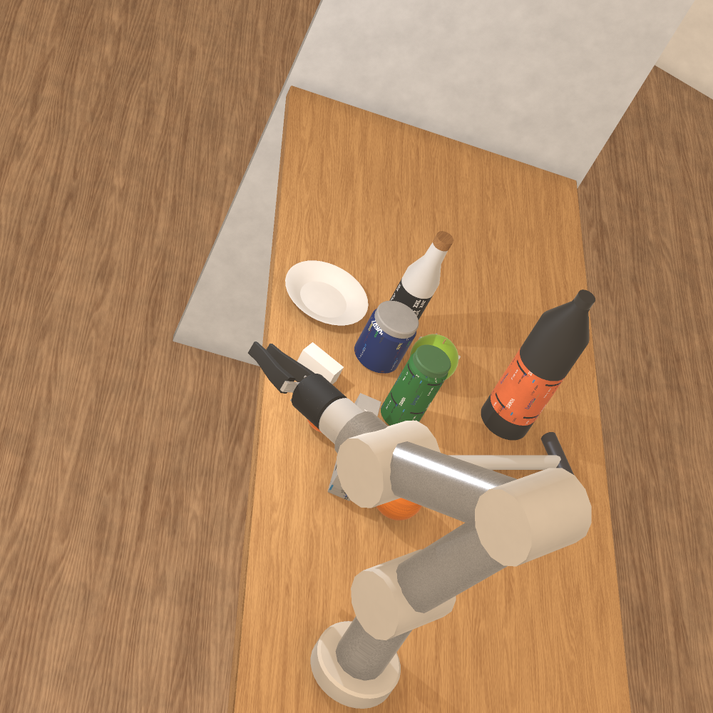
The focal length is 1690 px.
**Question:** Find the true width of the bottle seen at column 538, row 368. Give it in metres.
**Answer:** roughly 0.09 m

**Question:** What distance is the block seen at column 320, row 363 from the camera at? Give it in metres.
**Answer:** roughly 2.76 m

